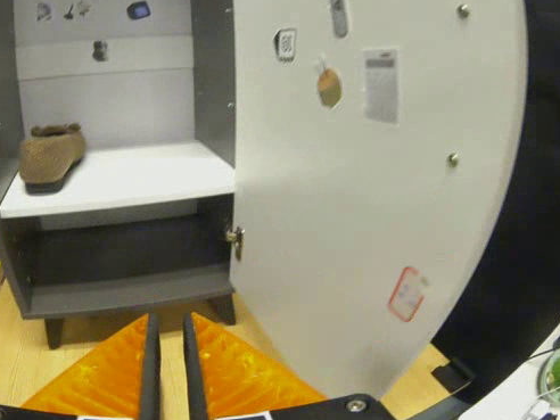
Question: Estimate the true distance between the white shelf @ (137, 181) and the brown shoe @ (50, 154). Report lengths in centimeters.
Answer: ~14 cm

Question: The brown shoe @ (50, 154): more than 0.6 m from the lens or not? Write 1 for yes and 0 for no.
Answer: 0

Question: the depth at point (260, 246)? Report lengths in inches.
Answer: Roughly 20 in.

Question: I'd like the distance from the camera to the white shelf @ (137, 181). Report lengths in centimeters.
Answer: Estimated at 51 cm.

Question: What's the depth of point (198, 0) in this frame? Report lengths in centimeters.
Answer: Looks like 58 cm.

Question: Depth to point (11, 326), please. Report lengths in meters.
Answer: It's roughly 0.53 m from the lens.

